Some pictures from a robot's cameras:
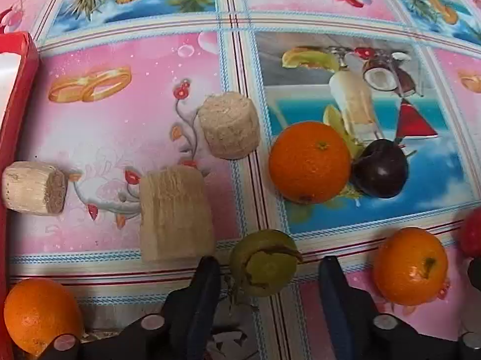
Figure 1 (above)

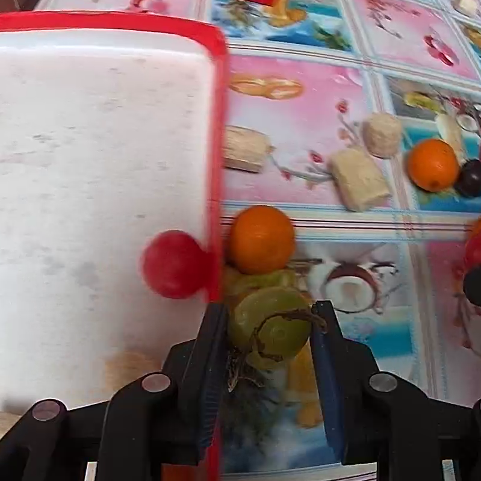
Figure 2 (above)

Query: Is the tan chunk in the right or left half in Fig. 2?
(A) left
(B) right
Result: B
